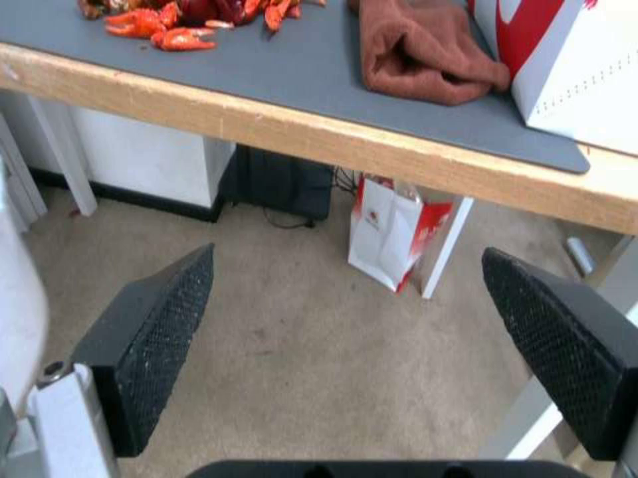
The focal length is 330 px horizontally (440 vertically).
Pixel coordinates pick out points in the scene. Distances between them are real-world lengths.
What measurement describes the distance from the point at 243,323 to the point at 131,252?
465 mm

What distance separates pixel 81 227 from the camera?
3.884ft

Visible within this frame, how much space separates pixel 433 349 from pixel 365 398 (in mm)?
278

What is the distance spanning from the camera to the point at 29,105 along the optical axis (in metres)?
1.076

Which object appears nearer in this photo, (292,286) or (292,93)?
(292,93)

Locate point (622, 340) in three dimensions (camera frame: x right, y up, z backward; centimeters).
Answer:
(7.0, -1.6, -7.4)

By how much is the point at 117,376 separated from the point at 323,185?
50.06 inches

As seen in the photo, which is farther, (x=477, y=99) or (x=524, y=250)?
(x=524, y=250)

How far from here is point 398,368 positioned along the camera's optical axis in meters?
1.029

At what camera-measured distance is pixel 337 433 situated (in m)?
0.905

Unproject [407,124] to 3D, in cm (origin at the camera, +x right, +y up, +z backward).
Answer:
(6.5, 6.7, -23.8)

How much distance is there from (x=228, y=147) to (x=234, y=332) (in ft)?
1.942

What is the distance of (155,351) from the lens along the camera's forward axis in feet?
0.254

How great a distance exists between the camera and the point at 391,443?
0.904 meters

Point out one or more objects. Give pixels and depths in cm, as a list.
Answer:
- table (371, 149): 22.9 cm
- rust-red towel (425, 54): 25.2 cm
- small paper bag (391, 230): 107.4 cm

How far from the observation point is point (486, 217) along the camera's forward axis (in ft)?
4.816

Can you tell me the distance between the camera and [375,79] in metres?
0.257
